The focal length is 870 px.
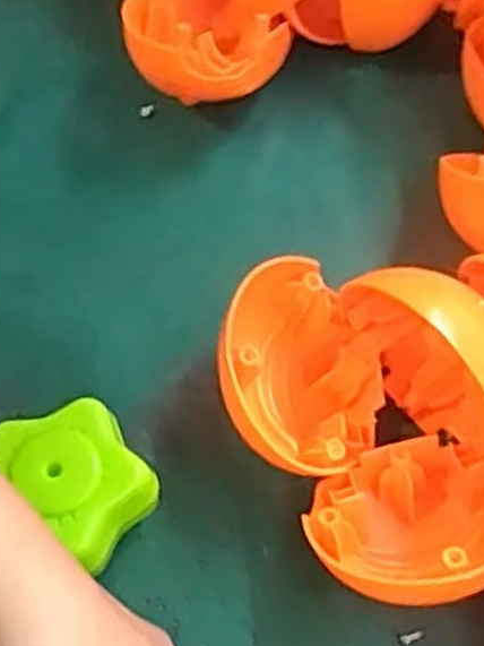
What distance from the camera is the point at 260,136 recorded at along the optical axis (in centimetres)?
45.0

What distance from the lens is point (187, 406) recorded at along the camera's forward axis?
0.385m

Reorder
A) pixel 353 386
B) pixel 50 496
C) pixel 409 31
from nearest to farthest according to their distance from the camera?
1. pixel 50 496
2. pixel 353 386
3. pixel 409 31

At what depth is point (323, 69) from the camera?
18.14 inches

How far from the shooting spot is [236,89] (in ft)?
1.375

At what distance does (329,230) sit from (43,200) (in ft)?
0.457

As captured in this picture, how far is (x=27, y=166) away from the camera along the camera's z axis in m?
0.445

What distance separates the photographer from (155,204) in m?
0.437

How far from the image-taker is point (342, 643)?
33.6 centimetres

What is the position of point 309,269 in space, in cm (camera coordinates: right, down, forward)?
(2.8, -2.1, 37.4)

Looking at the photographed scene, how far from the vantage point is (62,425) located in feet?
1.128

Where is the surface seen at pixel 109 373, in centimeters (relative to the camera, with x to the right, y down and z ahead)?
(-6.0, 2.4, 39.2)

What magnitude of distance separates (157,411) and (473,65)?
219 millimetres

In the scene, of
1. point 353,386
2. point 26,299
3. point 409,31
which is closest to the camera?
point 353,386

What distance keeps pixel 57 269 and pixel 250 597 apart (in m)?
0.179

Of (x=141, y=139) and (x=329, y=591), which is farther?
(x=141, y=139)

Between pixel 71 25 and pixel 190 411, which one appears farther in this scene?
pixel 71 25

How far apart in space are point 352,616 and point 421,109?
245 millimetres

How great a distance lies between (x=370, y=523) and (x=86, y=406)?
0.126m

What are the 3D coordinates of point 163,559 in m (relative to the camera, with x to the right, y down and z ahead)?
(-0.033, 0.101, 0.359)

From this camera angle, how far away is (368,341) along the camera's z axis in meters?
0.372

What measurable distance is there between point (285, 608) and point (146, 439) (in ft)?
0.315

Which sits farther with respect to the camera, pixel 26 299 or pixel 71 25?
pixel 71 25
